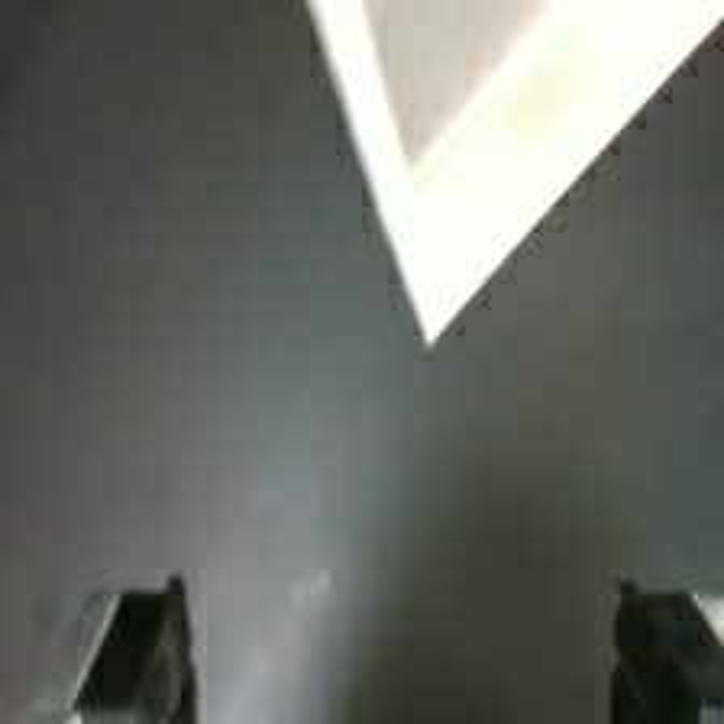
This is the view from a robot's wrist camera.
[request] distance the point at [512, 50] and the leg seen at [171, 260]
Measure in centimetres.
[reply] This image doesn't seem to have a leg in it.
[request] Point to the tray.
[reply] [486, 130]
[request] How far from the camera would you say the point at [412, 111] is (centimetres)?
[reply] 14.1 centimeters
